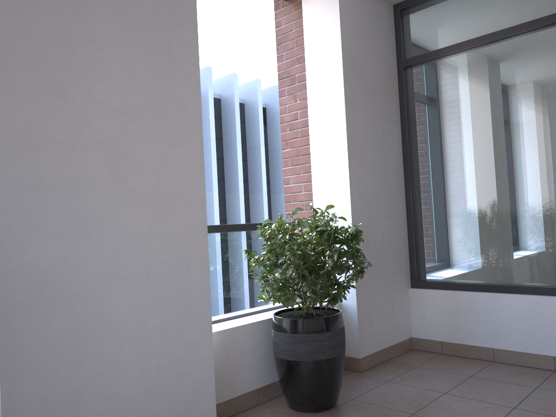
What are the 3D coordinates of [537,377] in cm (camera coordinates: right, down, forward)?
(169, 110, 315)

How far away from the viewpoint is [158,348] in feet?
7.48

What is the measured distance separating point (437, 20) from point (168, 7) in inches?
93.1

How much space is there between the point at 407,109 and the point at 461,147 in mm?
586

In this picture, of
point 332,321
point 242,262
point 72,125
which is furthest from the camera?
point 242,262

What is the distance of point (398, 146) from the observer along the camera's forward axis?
158 inches

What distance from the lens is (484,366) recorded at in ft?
11.3

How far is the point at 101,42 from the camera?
2.17 m

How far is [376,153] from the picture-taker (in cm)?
376

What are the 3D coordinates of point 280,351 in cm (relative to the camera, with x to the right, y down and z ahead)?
(2, 82, 277)

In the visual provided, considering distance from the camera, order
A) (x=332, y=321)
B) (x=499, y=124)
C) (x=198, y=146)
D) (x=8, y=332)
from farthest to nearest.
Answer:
(x=499, y=124), (x=332, y=321), (x=198, y=146), (x=8, y=332)

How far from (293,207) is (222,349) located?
4.76ft

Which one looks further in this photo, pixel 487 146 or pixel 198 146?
pixel 487 146

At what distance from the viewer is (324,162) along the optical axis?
11.9ft

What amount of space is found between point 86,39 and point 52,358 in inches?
53.6

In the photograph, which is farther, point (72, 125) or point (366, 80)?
point (366, 80)

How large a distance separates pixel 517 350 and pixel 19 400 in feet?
10.2

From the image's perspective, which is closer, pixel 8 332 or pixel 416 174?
pixel 8 332

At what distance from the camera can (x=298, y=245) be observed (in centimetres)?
270

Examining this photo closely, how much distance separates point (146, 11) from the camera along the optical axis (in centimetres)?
235

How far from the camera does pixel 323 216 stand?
2780mm

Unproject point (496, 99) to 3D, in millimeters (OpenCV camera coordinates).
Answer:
(1609, -802, 3545)

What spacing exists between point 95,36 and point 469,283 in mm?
3068
